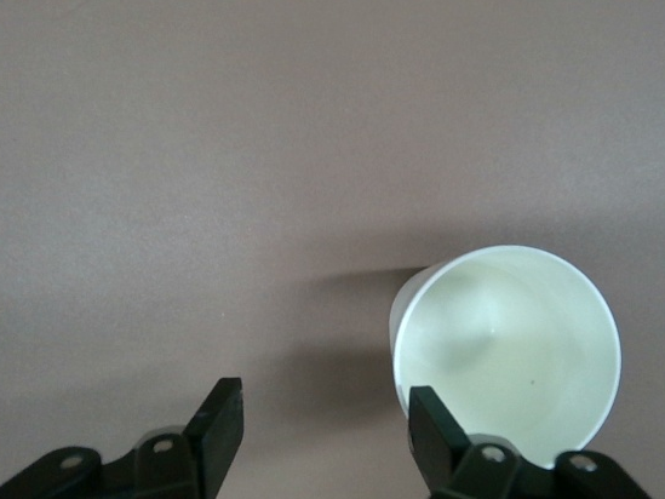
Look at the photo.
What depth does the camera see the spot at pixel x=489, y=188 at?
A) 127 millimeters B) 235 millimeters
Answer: B) 235 millimeters
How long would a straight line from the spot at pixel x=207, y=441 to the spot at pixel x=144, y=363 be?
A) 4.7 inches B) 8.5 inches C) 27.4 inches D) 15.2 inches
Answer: A) 4.7 inches
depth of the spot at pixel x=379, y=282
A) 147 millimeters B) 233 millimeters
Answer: B) 233 millimeters
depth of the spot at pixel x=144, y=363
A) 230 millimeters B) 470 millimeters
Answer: A) 230 millimeters
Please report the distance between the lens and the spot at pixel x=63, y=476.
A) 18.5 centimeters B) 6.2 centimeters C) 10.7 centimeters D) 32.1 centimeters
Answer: C) 10.7 centimeters
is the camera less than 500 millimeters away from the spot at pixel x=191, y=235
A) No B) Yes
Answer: B) Yes
